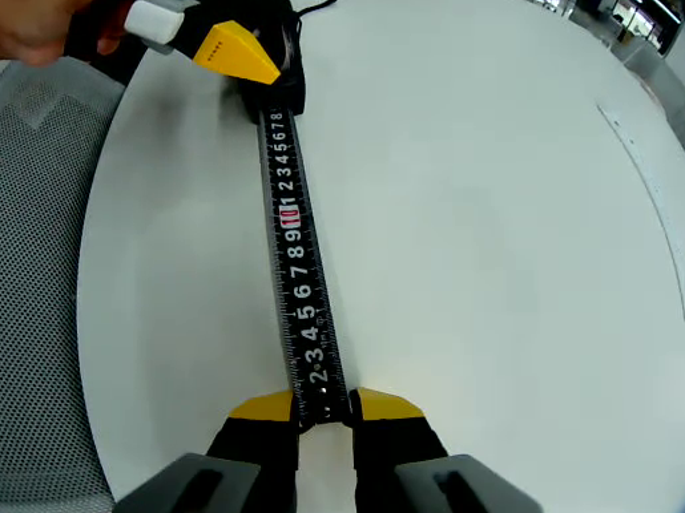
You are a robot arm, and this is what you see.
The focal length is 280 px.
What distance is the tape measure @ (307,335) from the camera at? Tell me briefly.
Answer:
Roughly 121 millimeters.
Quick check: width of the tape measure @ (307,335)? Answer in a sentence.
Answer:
My estimate is 23 millimeters.
